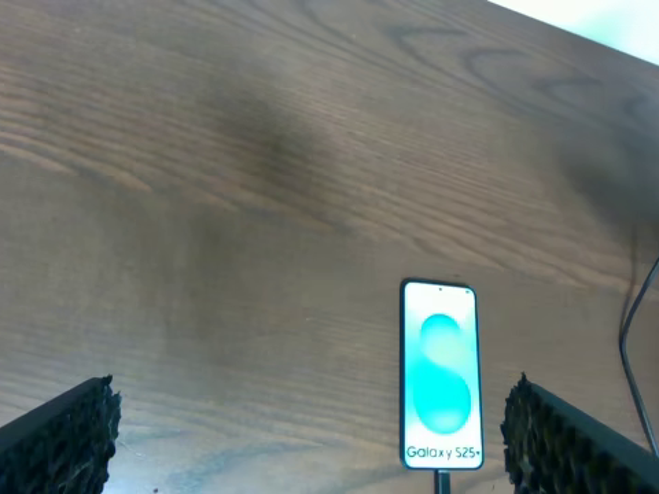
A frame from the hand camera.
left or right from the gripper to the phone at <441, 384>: right
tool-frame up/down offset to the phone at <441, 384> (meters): 0.206 down
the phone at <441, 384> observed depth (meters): 0.387
